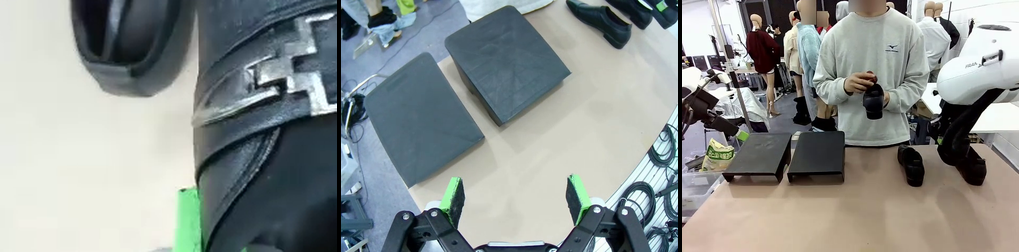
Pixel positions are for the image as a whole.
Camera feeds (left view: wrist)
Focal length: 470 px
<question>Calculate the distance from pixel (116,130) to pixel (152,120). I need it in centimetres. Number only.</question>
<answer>2.9</answer>
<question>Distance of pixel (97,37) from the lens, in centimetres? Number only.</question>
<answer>27.5</answer>
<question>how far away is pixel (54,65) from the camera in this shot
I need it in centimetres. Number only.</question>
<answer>36.0</answer>
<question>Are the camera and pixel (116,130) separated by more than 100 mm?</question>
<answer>Yes.</answer>
